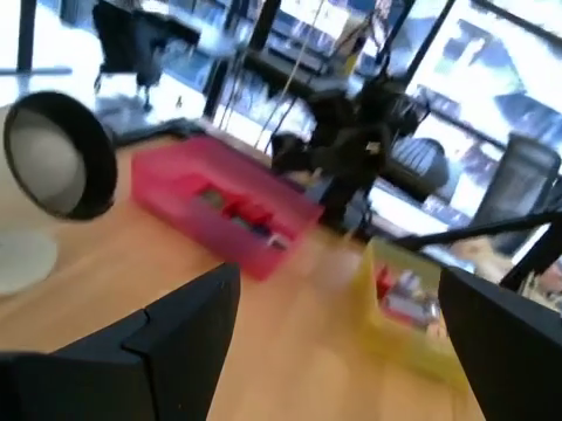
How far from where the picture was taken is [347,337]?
0.49 metres

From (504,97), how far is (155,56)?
2.77m

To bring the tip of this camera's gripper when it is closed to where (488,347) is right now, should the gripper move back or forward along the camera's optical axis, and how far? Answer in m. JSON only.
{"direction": "back", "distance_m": 0.030}

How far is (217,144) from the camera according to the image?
677 mm

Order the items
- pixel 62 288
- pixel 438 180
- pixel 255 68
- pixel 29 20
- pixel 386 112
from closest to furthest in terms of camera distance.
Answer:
pixel 62 288, pixel 386 112, pixel 438 180, pixel 255 68, pixel 29 20

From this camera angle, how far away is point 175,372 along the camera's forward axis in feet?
0.23

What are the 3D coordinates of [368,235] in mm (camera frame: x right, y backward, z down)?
(169, -722, 49)

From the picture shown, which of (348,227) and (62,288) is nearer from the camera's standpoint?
(62,288)

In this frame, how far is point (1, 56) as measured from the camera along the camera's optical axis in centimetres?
270.4

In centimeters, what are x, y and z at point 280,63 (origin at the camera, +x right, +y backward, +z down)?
(0.0, -114.3, -44.1)

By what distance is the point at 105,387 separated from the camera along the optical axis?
5.0 cm

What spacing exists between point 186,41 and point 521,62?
8.513 feet

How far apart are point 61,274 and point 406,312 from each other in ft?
1.39

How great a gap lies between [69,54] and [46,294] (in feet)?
11.34

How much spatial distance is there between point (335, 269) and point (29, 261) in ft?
1.35

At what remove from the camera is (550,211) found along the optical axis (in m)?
0.60

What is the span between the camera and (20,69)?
2.66 m

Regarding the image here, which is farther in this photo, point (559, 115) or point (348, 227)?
point (559, 115)

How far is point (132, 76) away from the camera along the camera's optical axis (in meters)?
2.92

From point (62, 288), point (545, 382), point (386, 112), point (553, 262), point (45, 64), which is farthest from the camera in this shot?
point (45, 64)

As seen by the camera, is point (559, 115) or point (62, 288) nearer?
point (62, 288)

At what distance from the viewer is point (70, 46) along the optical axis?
336.7 cm

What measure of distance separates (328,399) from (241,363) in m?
0.10

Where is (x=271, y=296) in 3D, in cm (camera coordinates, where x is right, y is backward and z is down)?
(-1.3, -50.4, 11.4)

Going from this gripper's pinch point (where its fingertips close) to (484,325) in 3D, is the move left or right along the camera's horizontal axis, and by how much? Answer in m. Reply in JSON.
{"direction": "right", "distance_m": 0.028}

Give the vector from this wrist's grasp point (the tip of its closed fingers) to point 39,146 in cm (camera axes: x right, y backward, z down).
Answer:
(-21.0, -20.5, -7.1)

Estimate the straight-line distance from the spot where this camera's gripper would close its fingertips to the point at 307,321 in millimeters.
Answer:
403
